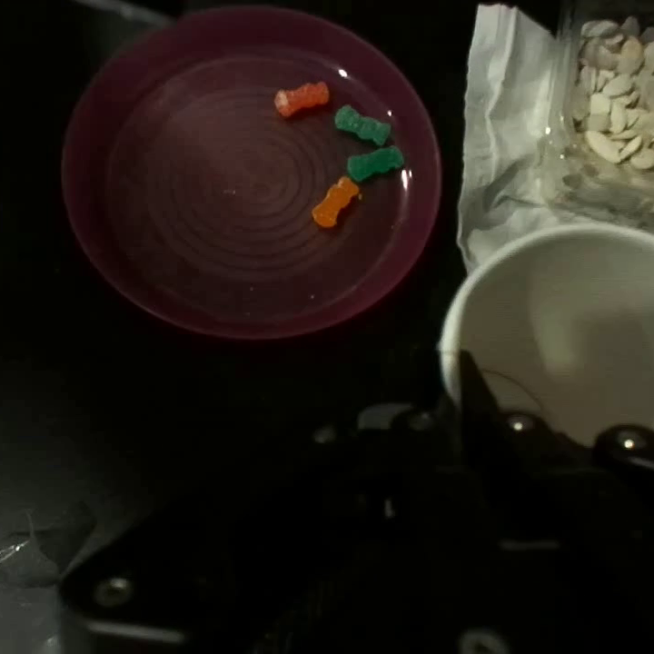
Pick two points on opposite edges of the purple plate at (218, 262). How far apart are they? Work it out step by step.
Real span ≈ 18.7 cm
Edge pixels: (61, 180), (442, 165)
Apparent span = √((442 − 61)² + (180 − 165)²) = 381 px
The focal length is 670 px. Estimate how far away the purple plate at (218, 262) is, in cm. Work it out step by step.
Distance from the camera = focal length × real span ÷ apparent span = 670 × 18.7 ÷ 381 = 32.9 cm
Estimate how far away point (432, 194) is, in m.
0.335
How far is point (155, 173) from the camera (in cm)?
34.2
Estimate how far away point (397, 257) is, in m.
0.332
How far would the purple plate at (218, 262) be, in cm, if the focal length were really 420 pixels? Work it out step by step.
Distance from the camera = focal length × real span ÷ apparent span = 420 × 18.7 ÷ 381 = 20.6 cm
